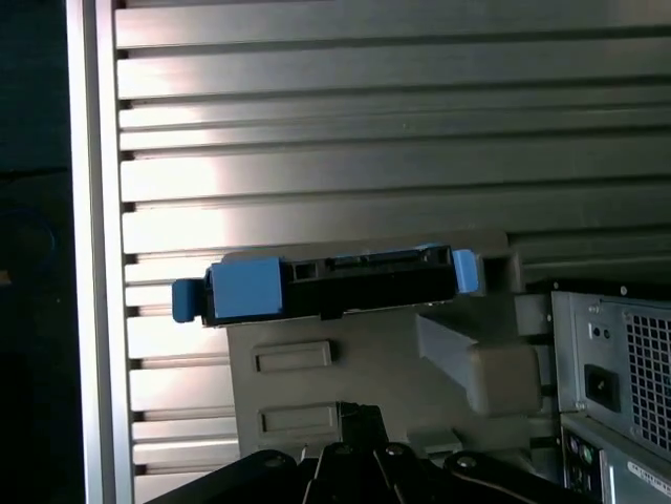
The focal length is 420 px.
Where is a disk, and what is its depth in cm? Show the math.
Position in the image: (336, 282)
Endpoints: (172, 292), (477, 274)
Size in the image = sqrt((477 - 172)**2 + (292 - 274)**2) = 306 px
Physical size ~ 11.3 cm
Distance = focal length * physical size / size in the image = 420 * 11.3 / 306 = 15.5 cm
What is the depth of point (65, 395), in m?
1.06
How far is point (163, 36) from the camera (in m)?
0.32
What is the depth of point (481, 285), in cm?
27.4
